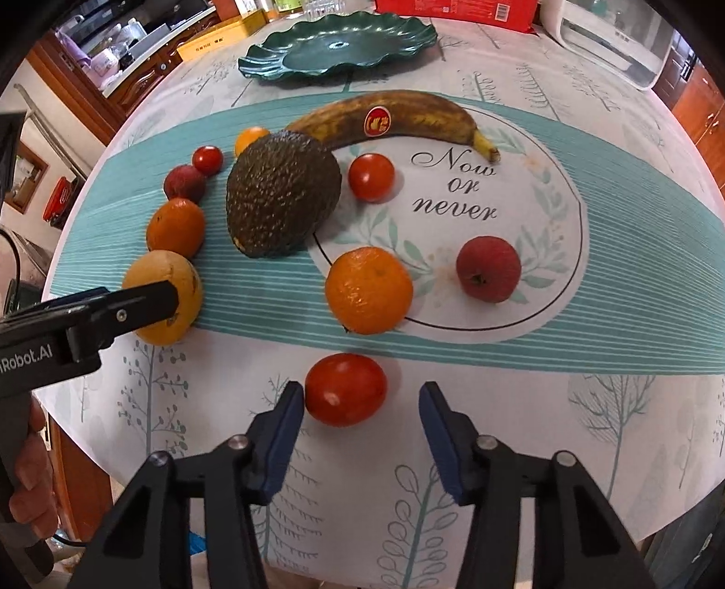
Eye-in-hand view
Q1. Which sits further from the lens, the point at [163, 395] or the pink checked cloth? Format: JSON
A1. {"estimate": null}

Q2. Locate a spotted banana and estimate the distance from the camera (meters). Format: JSON
A2. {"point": [397, 119], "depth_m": 0.166}

Q3. Is a mandarin visible? Format: JSON
A3. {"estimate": true}

Q4. Is the dark avocado or the point at [411, 184] the nearer one? Format: JSON
A4. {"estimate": "dark avocado"}

Q5. i need the depth for the red tomato at [346, 390]
Answer in meters. Format: JSON
A5. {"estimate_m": 0.111}

Q6. depth from camera for the point at [415, 420]
Answer in meters. Format: JSON
A6. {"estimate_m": 0.127}

